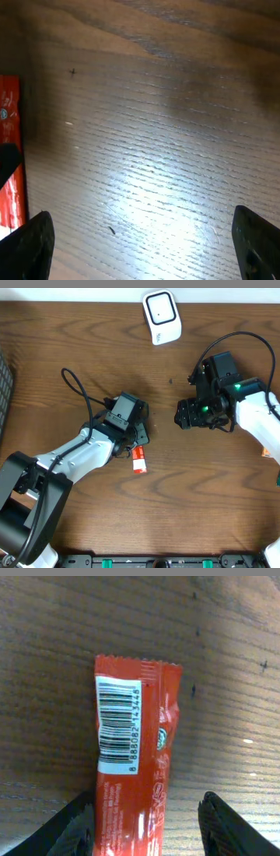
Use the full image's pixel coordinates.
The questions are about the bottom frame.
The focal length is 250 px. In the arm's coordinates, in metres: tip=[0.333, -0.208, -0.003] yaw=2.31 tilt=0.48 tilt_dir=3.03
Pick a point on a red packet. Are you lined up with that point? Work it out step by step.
Red packet: at (131, 755)
Where the gripper would land: (142, 805)
Offset right in the picture: about -0.006 m
Offset up in the picture: about 0.022 m
Picture right, in the arm's axes = (cos(yaw), sin(yaw)) = (cos(2.31), sin(2.31)) = (-0.674, 0.739)
Picture up, in the arm's axes = (-sin(yaw), cos(yaw)) = (-0.739, -0.674)
Move = offset right * picture right + offset up * picture up = -0.006 * (-0.674, 0.739) + 0.022 * (-0.739, -0.674) = (-0.012, -0.019) m
New position = tip + move = (0.333, -0.208) + (-0.012, -0.019) = (0.321, -0.227) m
Length of the move = sqrt((-0.012)^2 + (-0.019)^2) = 0.022 m
Lined up (within 0.02 m)? 0.022 >= 0.02, so no
